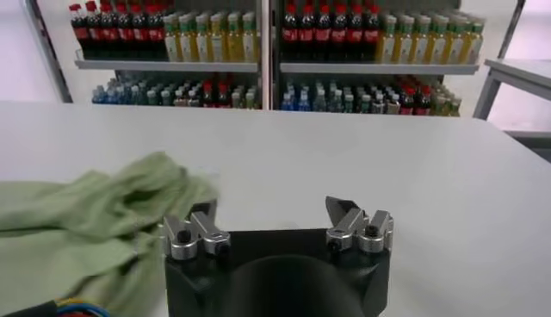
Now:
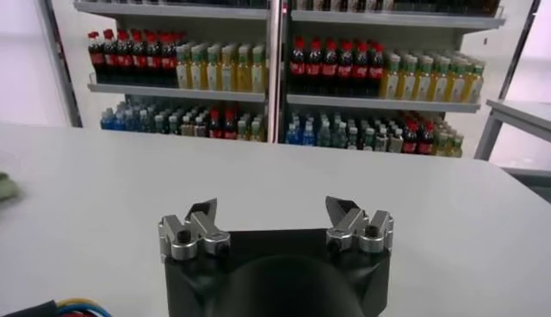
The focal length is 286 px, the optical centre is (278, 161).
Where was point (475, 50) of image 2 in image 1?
[475, 7]
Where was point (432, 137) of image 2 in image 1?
[429, 101]
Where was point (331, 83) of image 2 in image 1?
[325, 49]
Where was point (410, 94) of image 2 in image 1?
[406, 57]
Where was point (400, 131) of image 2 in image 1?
[397, 96]
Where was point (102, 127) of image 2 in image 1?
[95, 106]
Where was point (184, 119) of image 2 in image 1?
[177, 93]
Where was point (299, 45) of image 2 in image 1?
[290, 9]
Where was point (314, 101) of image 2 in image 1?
[308, 68]
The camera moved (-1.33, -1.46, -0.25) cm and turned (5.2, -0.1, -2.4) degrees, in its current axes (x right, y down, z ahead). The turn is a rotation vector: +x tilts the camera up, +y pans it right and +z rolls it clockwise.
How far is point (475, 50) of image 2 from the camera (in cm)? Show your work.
Same point in image 1: (475, 7)
Lens distortion: small
Without the rotation = (475, 7) rotated by (-5.2, 0.1, 2.4) degrees = (473, 47)
Parallax in y = 47 - 50 = -3 px, too small to triangulate
Depth ≈ 136.0 cm
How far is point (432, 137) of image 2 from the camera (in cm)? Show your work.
Same point in image 1: (429, 101)
Lens distortion: small
Without the rotation = (429, 101) rotated by (-5.2, 0.1, 2.4) degrees = (429, 134)
Parallax in x = 429 - 432 = -3 px, too small to triangulate
Depth ≈ 134.3 cm
